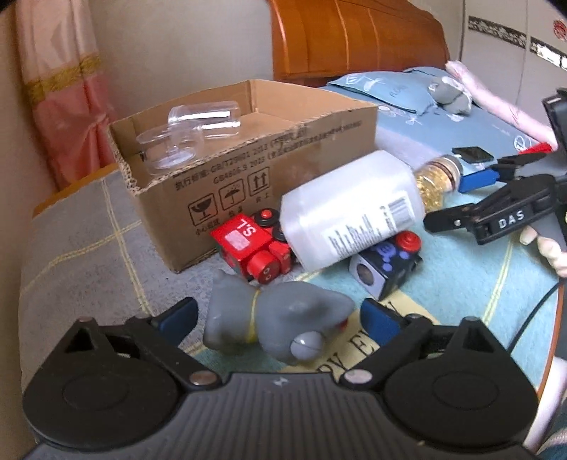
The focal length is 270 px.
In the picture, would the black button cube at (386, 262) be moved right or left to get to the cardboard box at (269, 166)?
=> left
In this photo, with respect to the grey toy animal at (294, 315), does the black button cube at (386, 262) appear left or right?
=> right
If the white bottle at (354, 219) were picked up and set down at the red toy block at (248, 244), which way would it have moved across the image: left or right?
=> left
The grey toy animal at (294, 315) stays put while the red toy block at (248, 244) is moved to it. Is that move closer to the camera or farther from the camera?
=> closer
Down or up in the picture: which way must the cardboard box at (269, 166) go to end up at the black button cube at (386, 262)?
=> down
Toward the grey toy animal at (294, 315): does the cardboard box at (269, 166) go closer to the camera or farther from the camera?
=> closer
